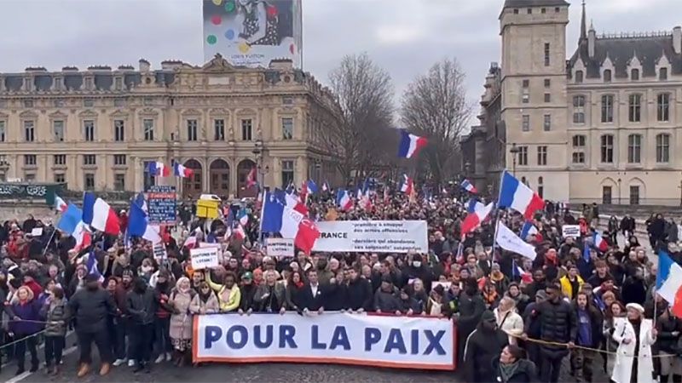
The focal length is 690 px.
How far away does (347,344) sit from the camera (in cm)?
1055

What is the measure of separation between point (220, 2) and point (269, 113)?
47.4ft

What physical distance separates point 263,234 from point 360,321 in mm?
10565

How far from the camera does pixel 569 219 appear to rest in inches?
965

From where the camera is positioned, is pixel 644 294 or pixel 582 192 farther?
pixel 582 192

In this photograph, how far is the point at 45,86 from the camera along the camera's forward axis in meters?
75.9

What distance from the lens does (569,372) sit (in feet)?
34.5

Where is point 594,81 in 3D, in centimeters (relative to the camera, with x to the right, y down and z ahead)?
(2284, -994, 6178)

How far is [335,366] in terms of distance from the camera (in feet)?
34.8

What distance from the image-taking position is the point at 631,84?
61188 millimetres

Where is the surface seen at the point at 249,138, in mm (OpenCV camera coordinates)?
(-9770, -5680, 73125)

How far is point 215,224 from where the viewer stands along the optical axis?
2350cm

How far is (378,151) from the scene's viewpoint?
6669cm

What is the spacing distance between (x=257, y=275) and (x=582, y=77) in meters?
57.1

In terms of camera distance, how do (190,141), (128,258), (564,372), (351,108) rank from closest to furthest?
(564,372) < (128,258) < (351,108) < (190,141)

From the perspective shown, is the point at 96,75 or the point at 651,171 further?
the point at 96,75

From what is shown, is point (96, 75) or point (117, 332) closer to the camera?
point (117, 332)

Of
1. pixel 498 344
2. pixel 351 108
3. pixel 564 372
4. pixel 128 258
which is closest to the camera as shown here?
pixel 498 344

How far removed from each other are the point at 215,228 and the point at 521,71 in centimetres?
4540

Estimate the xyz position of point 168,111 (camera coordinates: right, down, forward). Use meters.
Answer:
(-18.50, -8.54, 73.50)

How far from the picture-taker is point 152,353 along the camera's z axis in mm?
11266

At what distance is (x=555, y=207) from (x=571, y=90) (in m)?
24.9

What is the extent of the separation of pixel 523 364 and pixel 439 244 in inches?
415
